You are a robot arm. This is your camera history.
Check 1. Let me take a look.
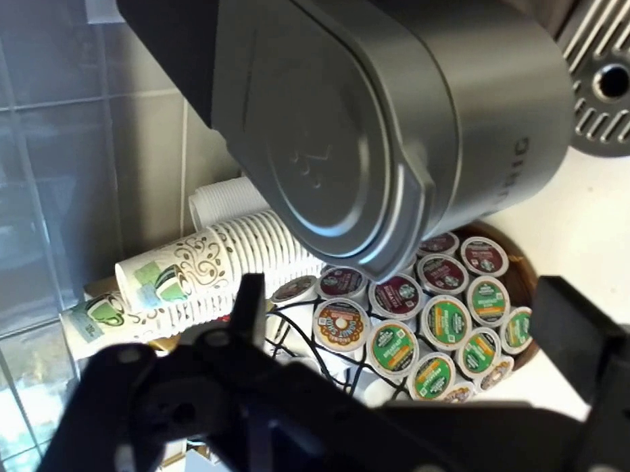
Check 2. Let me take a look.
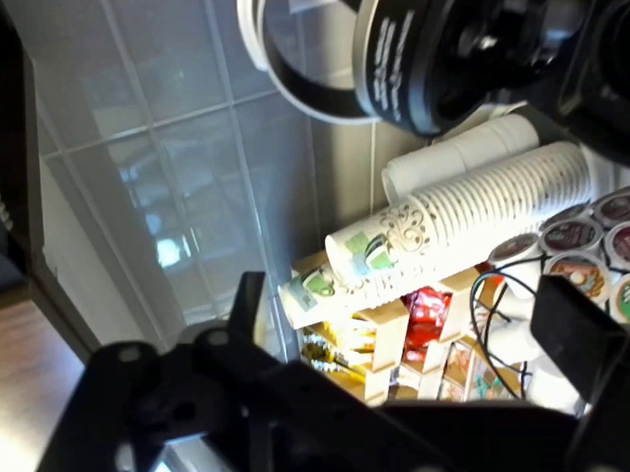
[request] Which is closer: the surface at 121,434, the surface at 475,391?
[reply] the surface at 121,434
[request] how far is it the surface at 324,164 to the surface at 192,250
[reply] approximately 24.4 centimeters
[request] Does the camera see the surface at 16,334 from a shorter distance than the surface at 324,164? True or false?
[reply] true
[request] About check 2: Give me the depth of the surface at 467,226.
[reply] approximately 59.0 centimeters
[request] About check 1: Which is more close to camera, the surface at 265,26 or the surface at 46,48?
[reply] the surface at 265,26
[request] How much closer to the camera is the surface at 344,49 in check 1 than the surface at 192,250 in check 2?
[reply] 56.5 centimeters
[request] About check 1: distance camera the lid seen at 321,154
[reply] approximately 22.8 centimeters
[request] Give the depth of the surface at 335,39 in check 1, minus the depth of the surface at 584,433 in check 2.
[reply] 12.6 centimeters
